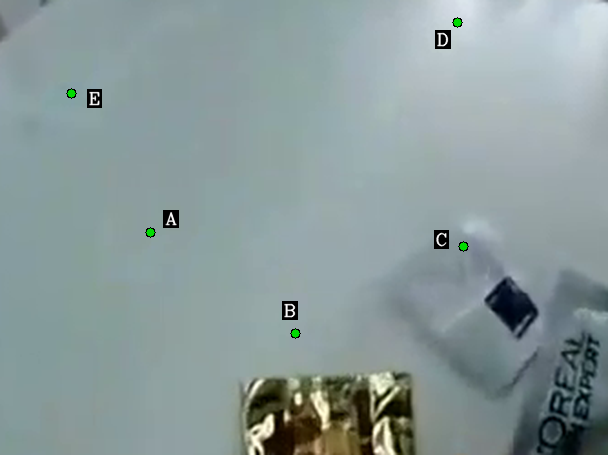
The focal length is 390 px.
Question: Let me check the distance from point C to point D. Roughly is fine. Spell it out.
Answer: twenty-six centimetres

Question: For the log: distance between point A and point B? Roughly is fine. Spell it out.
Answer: nine centimetres

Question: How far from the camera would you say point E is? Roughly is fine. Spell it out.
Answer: twenty-nine centimetres

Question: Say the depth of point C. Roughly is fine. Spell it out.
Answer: sixteen centimetres

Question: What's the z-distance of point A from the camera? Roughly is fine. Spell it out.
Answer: eighteen centimetres

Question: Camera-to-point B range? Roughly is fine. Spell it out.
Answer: fifteen centimetres

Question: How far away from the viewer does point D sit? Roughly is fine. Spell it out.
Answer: thirty centimetres

